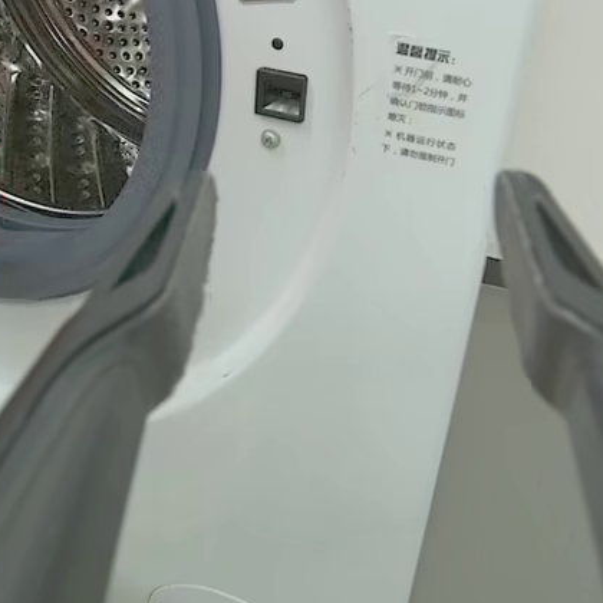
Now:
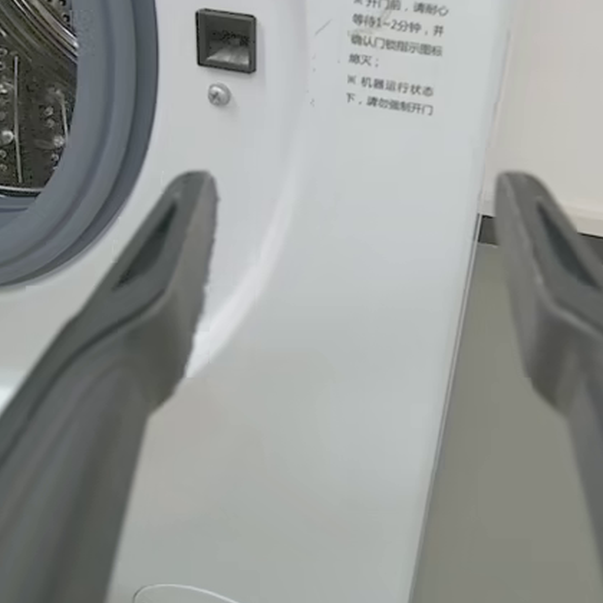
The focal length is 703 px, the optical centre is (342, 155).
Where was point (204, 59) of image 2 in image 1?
[260, 109]
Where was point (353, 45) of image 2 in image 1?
[391, 105]
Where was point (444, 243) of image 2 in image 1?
[455, 280]
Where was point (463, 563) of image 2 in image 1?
[453, 586]
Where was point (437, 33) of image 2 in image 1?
[461, 100]
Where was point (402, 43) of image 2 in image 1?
[432, 106]
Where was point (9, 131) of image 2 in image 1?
[43, 156]
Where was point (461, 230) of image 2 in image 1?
[471, 269]
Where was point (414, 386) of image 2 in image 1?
[424, 401]
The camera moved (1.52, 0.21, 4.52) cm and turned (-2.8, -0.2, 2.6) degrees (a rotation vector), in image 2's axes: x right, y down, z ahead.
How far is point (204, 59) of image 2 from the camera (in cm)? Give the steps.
In image 1: (260, 109)
Lens distortion: small
With the camera's turn undone = (260, 109) rotated by (2.8, 0.2, -2.6) degrees = (259, 78)
Parallax in x = 259 − 204 = 55 px
Pixels from centre = 259 − 342 = -83 px
Depth = (focal length × move right − pixels from centre × move ahead) ÷ parallax = (703 × 1.52 − (-83) × 4.52) ÷ 55 = (1068.56 − (-375.16)) ÷ 55 = 1443.72 ÷ 55 = 26.2 cm
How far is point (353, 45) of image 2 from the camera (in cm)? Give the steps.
In image 1: (391, 105)
Lens distortion: small
With the camera's turn undone = (391, 105) rotated by (2.8, 0.2, -2.6) degrees = (391, 68)
Parallax in x = 391 − 353 = 38 px
Pixels from centre = 391 − 342 = 49 px
Depth = (focal length × move right − pixels from centre × move ahead) ÷ parallax = (703 × 1.52 − 49 × 4.52) ÷ 38 = (1068.56 − 221.48) ÷ 38 = 847.08 ÷ 38 = 22.3 cm
